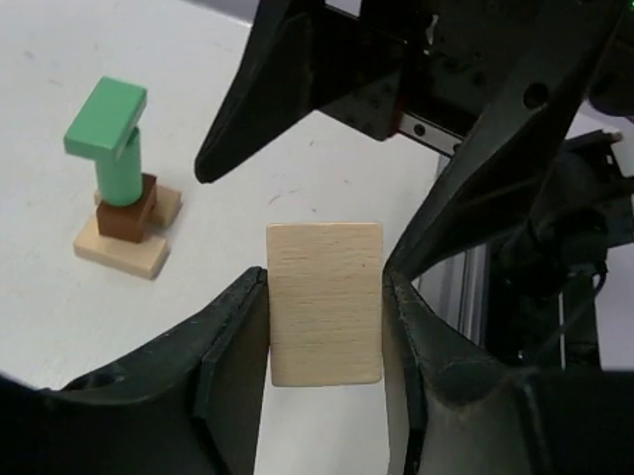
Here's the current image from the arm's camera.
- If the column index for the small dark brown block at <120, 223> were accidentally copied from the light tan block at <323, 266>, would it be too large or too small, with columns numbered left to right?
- Too large
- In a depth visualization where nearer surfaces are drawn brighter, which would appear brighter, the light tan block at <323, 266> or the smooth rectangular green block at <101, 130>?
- The light tan block
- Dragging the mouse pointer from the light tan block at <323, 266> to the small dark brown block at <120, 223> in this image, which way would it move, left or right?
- Left
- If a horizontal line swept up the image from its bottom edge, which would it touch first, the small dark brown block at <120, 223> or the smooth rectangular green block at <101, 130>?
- The small dark brown block
